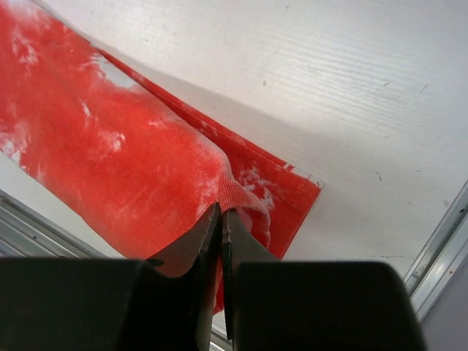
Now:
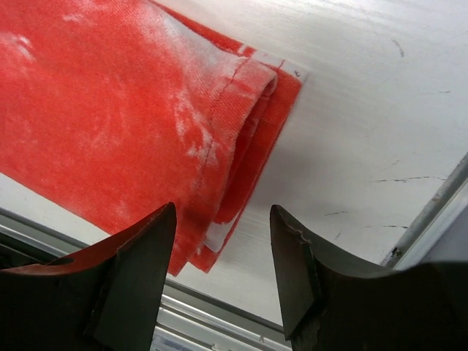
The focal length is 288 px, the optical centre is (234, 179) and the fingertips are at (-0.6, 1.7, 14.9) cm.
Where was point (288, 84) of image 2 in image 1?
[312, 188]
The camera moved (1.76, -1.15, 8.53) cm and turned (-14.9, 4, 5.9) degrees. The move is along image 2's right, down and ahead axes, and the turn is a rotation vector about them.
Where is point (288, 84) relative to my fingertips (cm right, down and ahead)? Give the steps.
Same point in image 1: (312, 188)
Lens distortion: small
Without the rotation = (312, 188) rotated by (14.9, -4, -5.9) degrees = (289, 105)
Parallax in y = 105 - 84 = 21 px
Pixels from centre = 105 - 179 = -74 px
Depth = (focal length * move down - pixels from centre * move ahead) / parallax = (288 * (-1.15) - (-74) * 8.53) / 21 = (-331.2 - (-631.22)) / 21 = 300.02 / 21 = 14.3 cm
Right of the camera = (x - centre x) * depth / focal length = (288 - 234) * 14.3 / 288 = 2.7 cm
Down from the camera = (y - centre y) * depth / focal length = (84 - 179) * 14.3 / 288 = -4.7 cm
Offset = (right, down, depth) - fingertips = (2.7, -4.7, 14.3) - (-0.6, 1.7, 14.9) = (3.3, -6.4, -0.6) cm
Would the fingertips close on that exact spot? no
